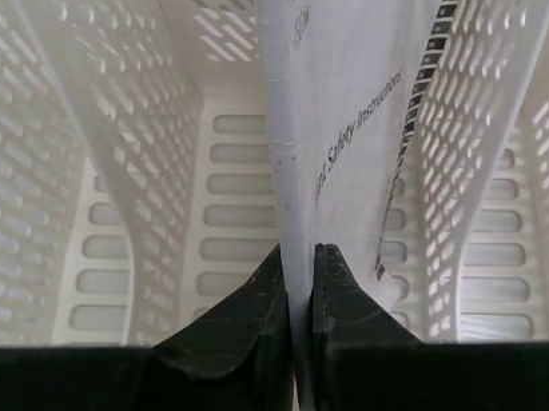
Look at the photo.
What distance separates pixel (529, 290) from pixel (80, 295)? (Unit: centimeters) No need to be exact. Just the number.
29

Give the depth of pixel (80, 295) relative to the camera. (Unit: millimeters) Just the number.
354

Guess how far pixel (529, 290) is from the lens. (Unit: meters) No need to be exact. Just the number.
0.33

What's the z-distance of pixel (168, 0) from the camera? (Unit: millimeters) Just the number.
288

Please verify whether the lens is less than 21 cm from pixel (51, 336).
No.

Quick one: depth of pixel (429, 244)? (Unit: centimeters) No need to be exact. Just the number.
33

